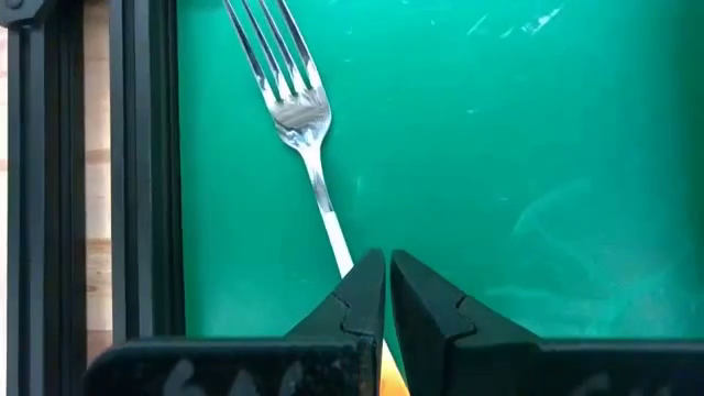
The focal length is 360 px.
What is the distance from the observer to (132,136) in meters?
0.15

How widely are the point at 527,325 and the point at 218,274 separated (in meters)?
0.13

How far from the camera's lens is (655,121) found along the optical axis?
0.13 metres

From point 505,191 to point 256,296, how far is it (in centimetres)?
11.1

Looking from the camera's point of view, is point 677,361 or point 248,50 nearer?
point 677,361

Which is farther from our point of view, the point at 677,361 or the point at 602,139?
the point at 602,139

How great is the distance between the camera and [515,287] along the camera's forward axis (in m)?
0.13

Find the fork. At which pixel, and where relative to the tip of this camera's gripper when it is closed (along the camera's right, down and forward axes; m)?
[294,105], offset (-0.036, -0.061, 0.043)

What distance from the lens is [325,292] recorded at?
0.15 meters

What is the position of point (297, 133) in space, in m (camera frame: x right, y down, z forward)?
(-0.025, -0.029, 0.153)

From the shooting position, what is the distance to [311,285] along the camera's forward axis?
0.15 m

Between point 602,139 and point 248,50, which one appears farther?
point 248,50

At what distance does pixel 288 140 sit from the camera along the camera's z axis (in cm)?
15.4

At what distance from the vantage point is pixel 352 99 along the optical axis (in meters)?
0.15

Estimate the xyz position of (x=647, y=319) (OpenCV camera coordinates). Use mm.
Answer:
(104, 42, 125)

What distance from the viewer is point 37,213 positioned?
15.8 cm

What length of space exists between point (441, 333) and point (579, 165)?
10.6cm

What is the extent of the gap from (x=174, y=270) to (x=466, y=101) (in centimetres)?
14.4
